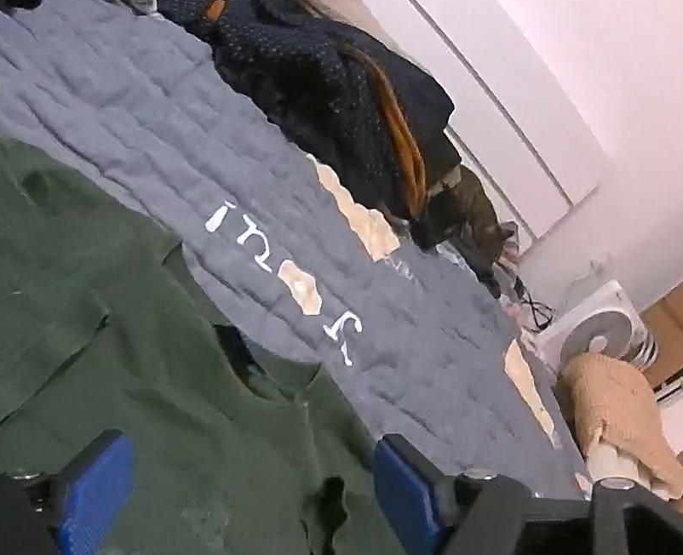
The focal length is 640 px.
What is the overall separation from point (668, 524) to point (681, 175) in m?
2.228

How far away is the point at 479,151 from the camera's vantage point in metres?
1.835

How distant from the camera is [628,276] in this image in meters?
2.128

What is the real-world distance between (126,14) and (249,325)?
419mm

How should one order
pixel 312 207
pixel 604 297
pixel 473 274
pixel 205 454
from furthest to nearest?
pixel 604 297 → pixel 473 274 → pixel 312 207 → pixel 205 454

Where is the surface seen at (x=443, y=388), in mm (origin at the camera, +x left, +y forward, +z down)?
(-121, 733, 129)

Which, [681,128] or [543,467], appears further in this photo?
[681,128]

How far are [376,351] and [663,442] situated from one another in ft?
4.716

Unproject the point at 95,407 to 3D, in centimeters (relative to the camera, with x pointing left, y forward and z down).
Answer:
(11.3, 27.5, 6.0)

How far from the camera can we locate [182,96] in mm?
635

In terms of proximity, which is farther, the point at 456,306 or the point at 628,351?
the point at 628,351

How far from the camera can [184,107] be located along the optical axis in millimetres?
627

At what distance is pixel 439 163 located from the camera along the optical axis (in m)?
1.163

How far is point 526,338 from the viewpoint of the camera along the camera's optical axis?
150.5cm

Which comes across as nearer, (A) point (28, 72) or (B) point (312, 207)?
(A) point (28, 72)

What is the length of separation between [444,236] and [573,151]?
0.939 meters

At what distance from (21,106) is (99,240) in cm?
12.5

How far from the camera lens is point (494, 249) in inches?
59.94

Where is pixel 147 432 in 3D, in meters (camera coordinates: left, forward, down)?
(0.092, 0.291, 0.075)

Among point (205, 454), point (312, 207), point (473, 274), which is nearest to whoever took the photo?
point (205, 454)

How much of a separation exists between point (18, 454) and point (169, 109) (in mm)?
430

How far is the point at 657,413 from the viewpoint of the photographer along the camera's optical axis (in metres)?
1.751

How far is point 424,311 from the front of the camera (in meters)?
0.879
